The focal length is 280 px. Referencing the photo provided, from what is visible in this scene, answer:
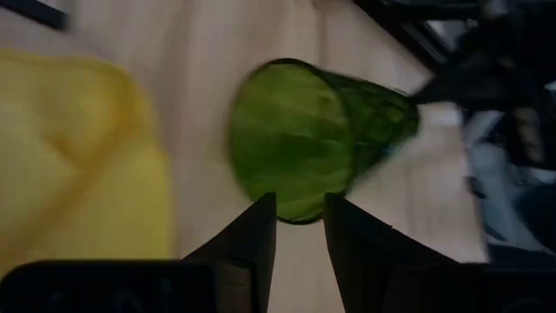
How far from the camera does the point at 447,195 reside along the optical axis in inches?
14.78

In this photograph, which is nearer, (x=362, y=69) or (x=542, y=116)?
(x=542, y=116)

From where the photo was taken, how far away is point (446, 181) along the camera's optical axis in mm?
384

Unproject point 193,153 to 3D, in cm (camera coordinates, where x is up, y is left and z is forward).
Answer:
(0.4, 5.4, 17.4)

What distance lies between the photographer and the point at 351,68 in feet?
1.04

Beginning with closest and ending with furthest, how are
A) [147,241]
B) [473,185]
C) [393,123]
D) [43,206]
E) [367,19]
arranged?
[43,206]
[147,241]
[393,123]
[367,19]
[473,185]

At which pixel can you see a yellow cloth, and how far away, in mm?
(70, 156), 101 mm

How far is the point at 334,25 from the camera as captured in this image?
321 mm

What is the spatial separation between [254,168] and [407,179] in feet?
0.70

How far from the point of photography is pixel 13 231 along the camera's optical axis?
3.46 inches

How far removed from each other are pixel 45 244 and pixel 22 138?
38 mm

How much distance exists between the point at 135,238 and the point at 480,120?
52.7 centimetres

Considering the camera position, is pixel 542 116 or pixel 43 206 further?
pixel 542 116

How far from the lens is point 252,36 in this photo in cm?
23.5

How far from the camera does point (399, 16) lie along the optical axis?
38.4cm

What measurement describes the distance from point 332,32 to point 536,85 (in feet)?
0.63

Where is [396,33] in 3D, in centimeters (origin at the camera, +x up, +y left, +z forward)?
(18.3, -17.0, 40.7)

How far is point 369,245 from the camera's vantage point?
6.7 centimetres
